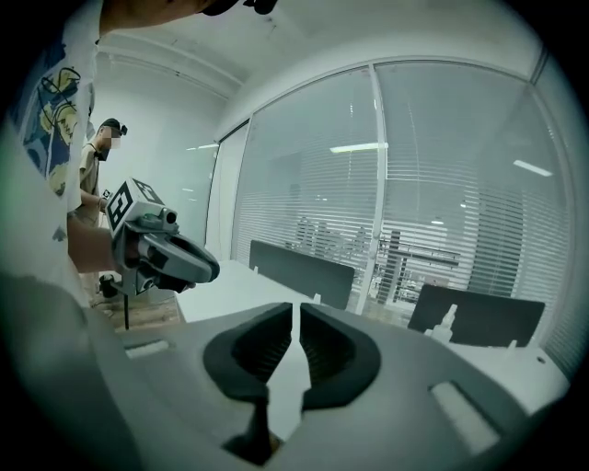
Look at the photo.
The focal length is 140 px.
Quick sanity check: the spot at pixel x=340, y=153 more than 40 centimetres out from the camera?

Yes.

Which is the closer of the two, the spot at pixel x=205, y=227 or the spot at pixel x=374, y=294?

The spot at pixel x=374, y=294.

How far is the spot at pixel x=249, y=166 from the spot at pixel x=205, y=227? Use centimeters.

140.6 centimetres.

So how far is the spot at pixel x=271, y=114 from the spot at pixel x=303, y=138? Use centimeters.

65.6 centimetres.

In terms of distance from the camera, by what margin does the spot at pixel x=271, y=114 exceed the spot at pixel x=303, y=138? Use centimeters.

25.4 centimetres.

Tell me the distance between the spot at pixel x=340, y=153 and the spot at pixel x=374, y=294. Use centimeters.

81.2 centimetres.

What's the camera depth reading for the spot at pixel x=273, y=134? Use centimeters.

112.2 centimetres.

